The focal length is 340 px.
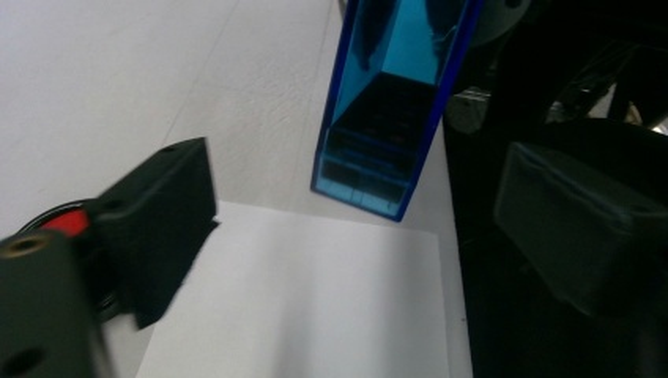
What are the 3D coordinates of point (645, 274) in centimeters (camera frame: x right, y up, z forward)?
(5.7, -1.6, 6.2)

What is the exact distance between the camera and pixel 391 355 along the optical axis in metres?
0.172

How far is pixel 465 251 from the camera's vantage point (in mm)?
234

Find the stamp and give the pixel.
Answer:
[389,118]

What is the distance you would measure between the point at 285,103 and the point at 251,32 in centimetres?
9.9

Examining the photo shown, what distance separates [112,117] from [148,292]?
218 millimetres

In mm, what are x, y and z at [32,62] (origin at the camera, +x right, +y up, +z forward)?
(-230, 97, 259)

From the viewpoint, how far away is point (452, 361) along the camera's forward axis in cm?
17.4

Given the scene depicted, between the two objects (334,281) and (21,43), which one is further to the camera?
(21,43)

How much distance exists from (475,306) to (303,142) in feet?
0.507

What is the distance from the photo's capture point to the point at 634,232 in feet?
0.198

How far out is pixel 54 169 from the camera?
0.689ft

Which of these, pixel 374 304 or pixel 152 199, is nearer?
pixel 152 199

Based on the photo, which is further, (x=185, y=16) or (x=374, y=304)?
(x=185, y=16)

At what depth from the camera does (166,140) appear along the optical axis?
232mm

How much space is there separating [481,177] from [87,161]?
0.920ft

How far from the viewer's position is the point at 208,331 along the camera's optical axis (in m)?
0.169

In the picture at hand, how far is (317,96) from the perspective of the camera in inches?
10.88
